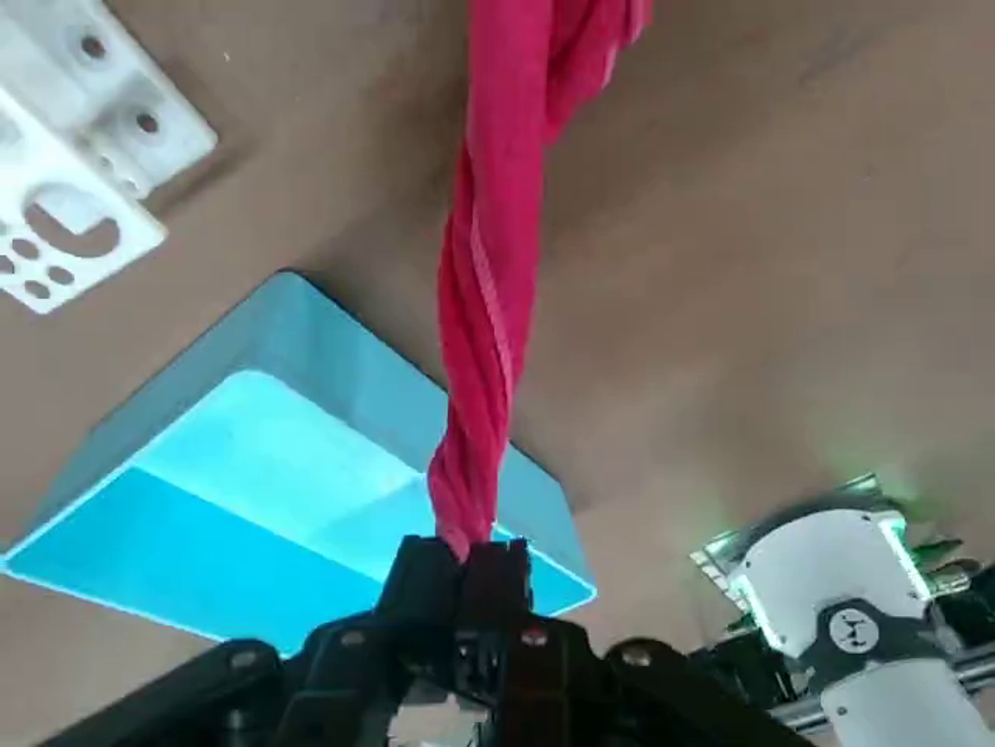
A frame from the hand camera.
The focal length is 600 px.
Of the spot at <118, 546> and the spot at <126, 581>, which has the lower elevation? It's the spot at <118, 546>.
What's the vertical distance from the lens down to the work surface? It's 31.2 cm up.
